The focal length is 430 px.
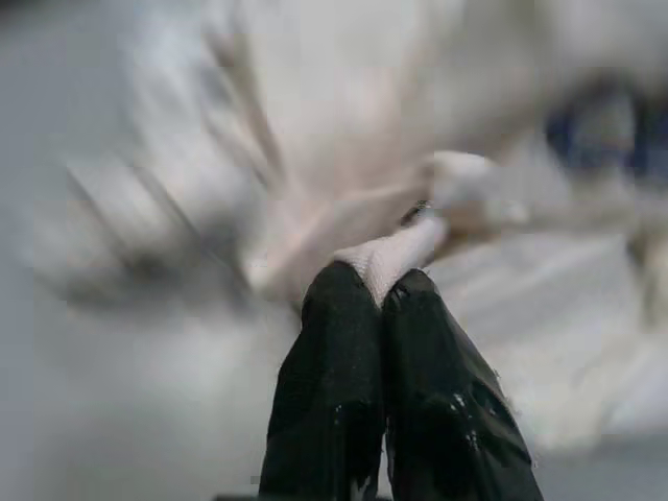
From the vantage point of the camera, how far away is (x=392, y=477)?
66 millimetres

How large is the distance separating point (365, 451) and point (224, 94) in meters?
0.173

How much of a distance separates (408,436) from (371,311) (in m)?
0.021

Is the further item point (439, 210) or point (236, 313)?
point (236, 313)

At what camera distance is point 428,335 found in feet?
0.223

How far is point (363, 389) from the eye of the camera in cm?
6.1

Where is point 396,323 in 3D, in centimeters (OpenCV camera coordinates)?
(1.0, 1.2, 7.3)

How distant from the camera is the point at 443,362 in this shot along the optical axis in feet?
0.211

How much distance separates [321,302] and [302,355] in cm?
1.1

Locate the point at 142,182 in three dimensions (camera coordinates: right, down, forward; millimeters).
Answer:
(-80, -29, 172)

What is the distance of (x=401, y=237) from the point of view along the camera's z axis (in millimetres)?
92

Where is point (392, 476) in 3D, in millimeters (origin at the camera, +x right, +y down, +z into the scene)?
(9, 35, 66)

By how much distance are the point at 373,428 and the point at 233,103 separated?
0.161 metres

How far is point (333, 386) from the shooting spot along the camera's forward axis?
0.061 m

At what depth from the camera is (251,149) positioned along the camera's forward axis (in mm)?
172

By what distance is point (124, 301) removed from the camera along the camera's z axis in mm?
190

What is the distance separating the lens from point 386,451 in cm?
6.6

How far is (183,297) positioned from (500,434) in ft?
0.508
